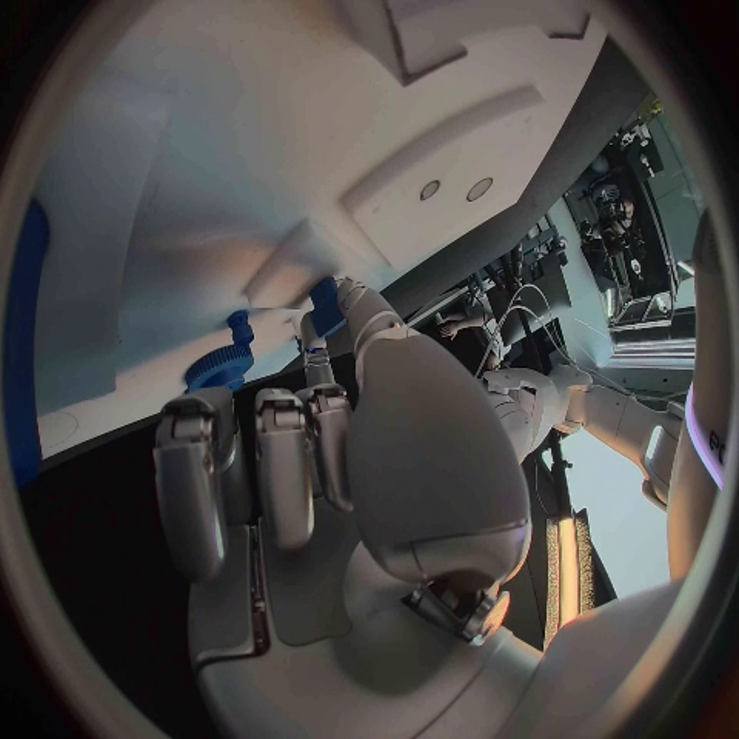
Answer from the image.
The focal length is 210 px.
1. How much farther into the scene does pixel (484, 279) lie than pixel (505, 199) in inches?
39.6 in
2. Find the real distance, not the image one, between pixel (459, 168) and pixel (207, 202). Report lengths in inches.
4.5 in
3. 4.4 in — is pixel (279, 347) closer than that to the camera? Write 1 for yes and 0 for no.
0
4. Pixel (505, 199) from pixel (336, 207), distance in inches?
6.8 in
